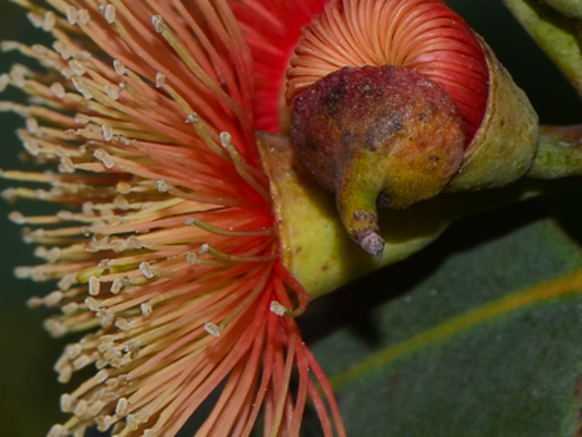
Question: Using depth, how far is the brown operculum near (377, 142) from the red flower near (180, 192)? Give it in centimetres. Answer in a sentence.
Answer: A string stretched from the brown operculum near (377, 142) to the red flower near (180, 192) would measure 2.5 cm.

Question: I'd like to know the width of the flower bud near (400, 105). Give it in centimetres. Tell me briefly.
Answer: The flower bud near (400, 105) has a width of 1.4 cm.

